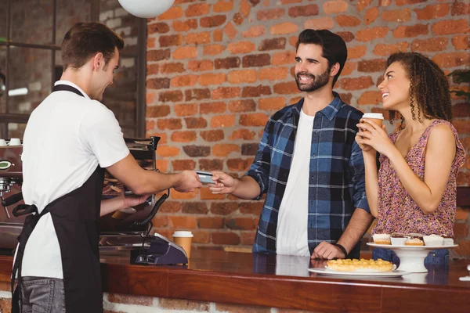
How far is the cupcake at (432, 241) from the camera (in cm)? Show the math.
Endpoints: (423, 239), (443, 240)
True span ≈ 6.1 cm
Span in the image = √((443 − 423)² + (240 − 239)²) = 20 px
Focal length ≈ 870 px
Distance from the camera = focal length × true span ÷ span in the image = 870 × 6.1 ÷ 20 = 265.4 cm
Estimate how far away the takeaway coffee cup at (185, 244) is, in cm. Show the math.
Endpoints: (188, 230), (188, 258)
True span ≈ 9.8 cm
Span in the image = 258 − 230 = 28 px
Distance from the camera = focal length × true span ÷ span in the image = 870 × 9.8 ÷ 28 = 304.5 cm
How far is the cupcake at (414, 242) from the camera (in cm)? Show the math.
Endpoints: (404, 242), (424, 243)
True span ≈ 5.8 cm
Span in the image = √((424 − 404)² + (243 − 242)²) = 20 px
Distance from the camera = focal length × true span ÷ span in the image = 870 × 5.8 ÷ 20 = 252.3 cm
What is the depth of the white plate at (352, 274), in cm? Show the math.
Endpoints: (308, 270), (408, 274)
True span ≈ 28.9 cm
Span in the image = √((408 − 308)² + (274 − 270)²) = 100 px
Distance from the camera = focal length × true span ÷ span in the image = 870 × 28.9 ÷ 100 = 251.4 cm
